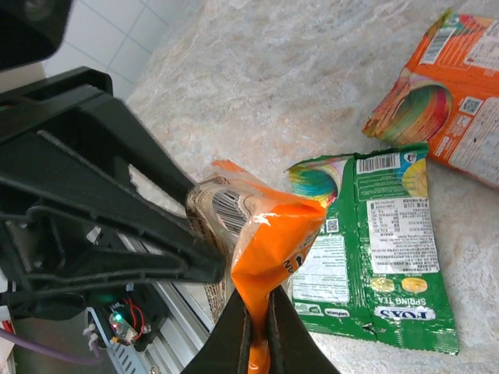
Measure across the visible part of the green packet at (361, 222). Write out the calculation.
Real span: about 16.2 cm
Opposite edges: (352, 154), (378, 340)
Apparent span = sqrt((378 - 352)^2 + (340 - 154)^2) = 188 px
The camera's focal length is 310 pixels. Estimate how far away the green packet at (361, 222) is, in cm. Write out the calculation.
Distance from the camera = focal length * real span / apparent span = 310 * 16.2 / 188 = 26.7 cm
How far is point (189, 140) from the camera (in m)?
0.446
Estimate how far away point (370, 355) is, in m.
0.258
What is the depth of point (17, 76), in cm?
11.5
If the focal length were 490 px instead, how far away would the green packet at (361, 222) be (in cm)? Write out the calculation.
Distance from the camera = focal length * real span / apparent span = 490 * 16.2 / 188 = 42.2 cm
